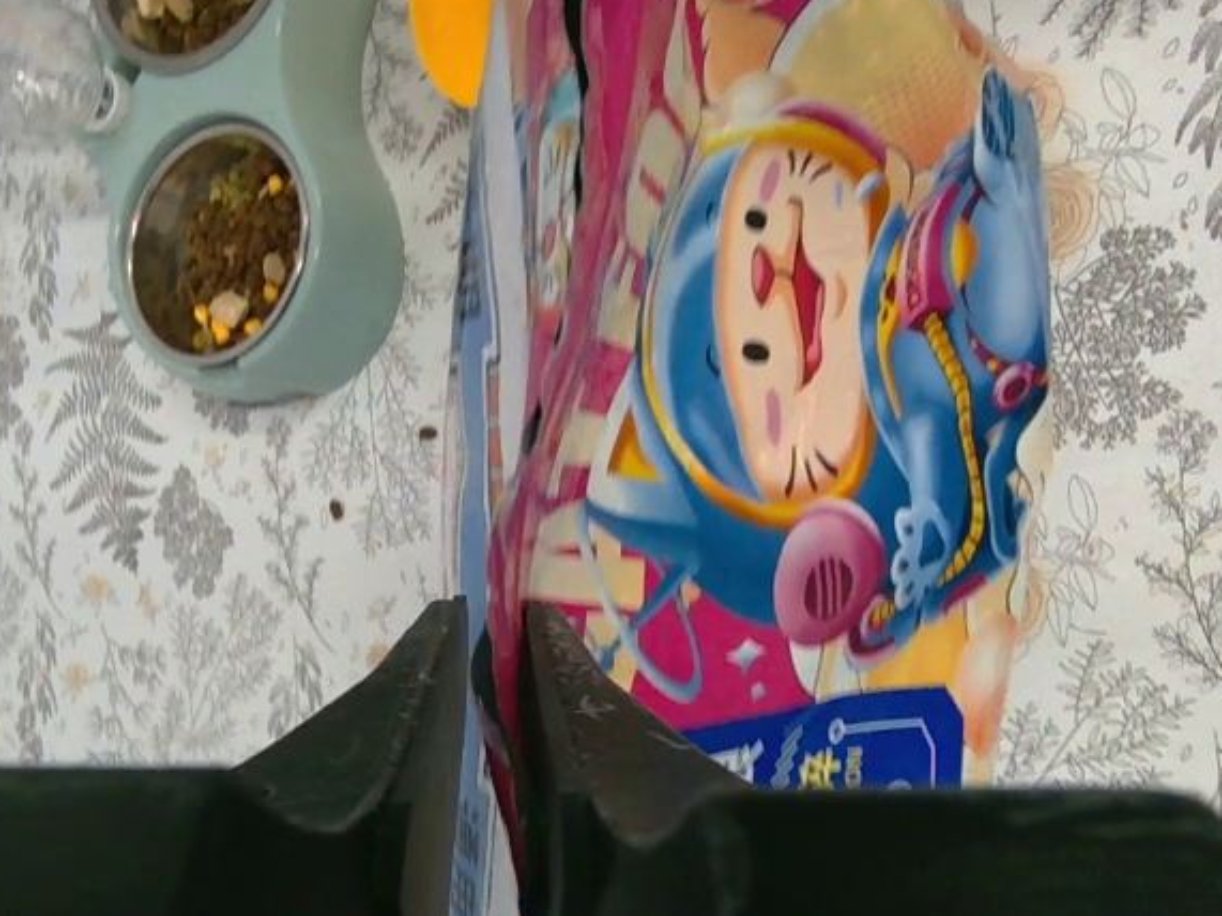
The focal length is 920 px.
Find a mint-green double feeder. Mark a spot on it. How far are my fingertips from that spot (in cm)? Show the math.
Where the fingertips would meet: pixel (491, 624), depth ≈ 14.9 cm
Mint-green double feeder: pixel (264, 86), depth ≈ 43.4 cm
Ahead = object depth - fingertip depth = 43.4 - 14.9 = 28.5 cm
Right of the fingertips ≈ -11.2 cm
Down from the fingertips ≈ -21.9 cm
Total distance = √(ahead² + right² + down²) = √(28.5² + (-11.2)² + (-21.9)²) = 37.6 cm
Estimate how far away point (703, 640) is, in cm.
18.8
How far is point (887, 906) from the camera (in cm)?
3.1
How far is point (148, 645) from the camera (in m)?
0.54
